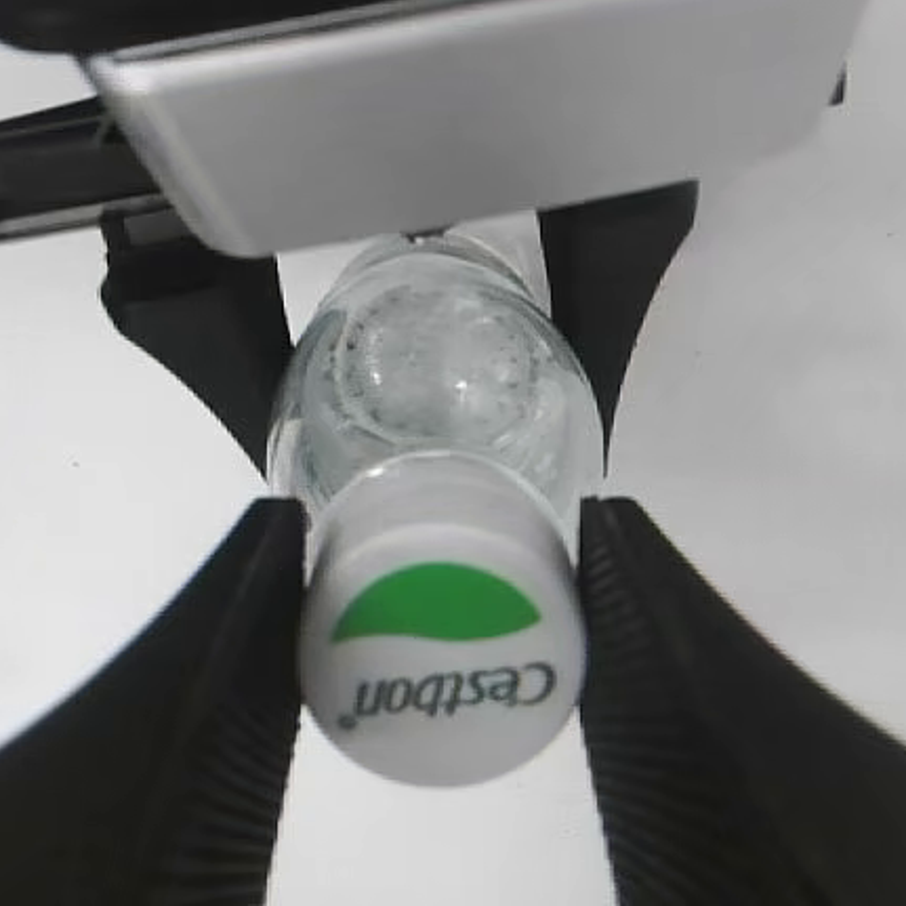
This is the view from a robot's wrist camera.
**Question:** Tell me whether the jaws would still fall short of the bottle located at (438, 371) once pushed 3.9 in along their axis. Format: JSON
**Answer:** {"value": false}

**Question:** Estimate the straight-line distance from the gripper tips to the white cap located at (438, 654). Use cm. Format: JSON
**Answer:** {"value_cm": 1.7}

